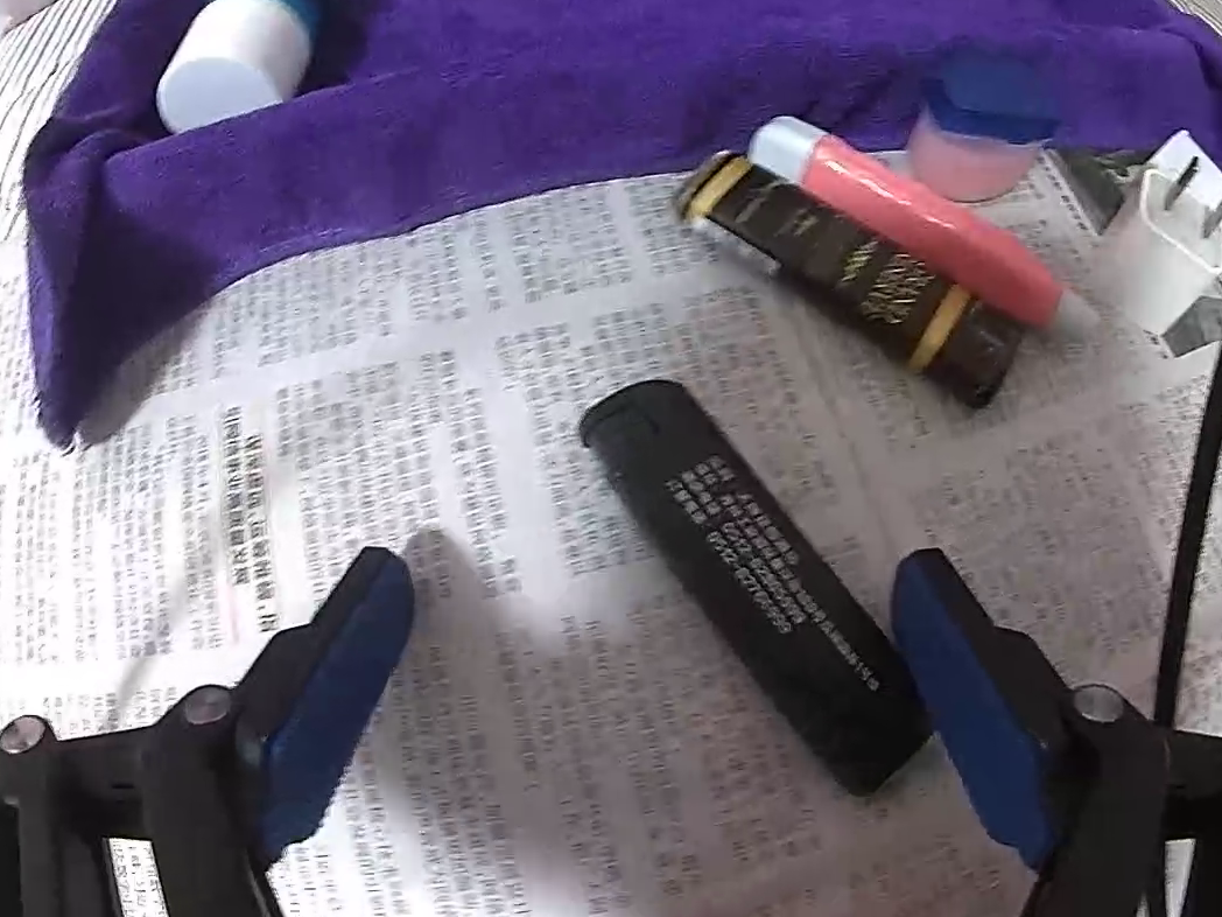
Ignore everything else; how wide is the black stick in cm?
~2.1 centimetres
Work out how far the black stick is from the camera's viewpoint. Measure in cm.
~10.9 centimetres
